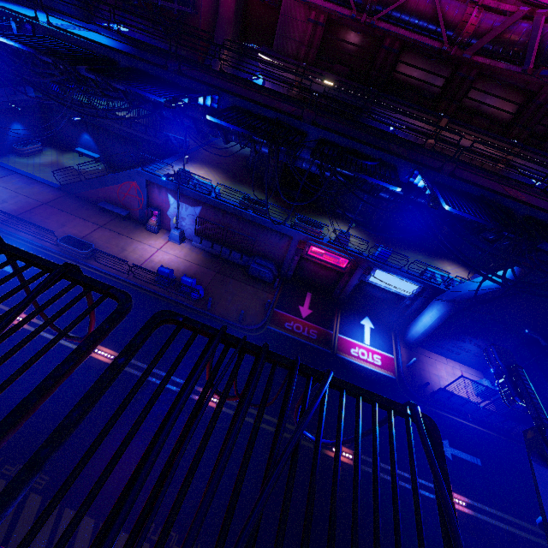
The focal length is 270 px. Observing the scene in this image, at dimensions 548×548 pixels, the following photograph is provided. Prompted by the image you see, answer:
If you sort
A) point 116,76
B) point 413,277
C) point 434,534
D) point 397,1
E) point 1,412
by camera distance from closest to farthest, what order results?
1. point 116,76
2. point 1,412
3. point 434,534
4. point 397,1
5. point 413,277

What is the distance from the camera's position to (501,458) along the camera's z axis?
652 inches

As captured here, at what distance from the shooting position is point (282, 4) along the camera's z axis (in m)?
18.8

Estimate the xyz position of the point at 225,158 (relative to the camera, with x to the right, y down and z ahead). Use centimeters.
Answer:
(-482, -1148, 2731)

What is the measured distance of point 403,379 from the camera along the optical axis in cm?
1867

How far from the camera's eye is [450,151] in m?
20.0

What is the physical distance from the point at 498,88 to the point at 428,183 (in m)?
16.0

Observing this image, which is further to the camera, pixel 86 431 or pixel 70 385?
pixel 70 385

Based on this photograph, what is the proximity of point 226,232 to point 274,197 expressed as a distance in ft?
18.6

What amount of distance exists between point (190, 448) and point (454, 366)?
19.4 meters

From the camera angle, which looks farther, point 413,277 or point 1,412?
point 413,277

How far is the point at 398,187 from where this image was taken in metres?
8.09

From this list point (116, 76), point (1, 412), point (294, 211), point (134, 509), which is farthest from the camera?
point (294, 211)

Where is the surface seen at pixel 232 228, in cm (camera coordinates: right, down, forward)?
(-328, -362, 2166)

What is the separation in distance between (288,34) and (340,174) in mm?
13705

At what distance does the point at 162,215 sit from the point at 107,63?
13.7 m

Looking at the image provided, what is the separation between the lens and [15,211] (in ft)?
67.2

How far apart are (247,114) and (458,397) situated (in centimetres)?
2021

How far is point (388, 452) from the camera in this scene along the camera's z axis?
15.0 m

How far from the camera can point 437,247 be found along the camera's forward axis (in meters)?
24.3

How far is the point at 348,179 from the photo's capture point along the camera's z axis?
40.5 feet

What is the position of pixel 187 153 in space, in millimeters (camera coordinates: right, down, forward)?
(-8043, -11244, 25609)
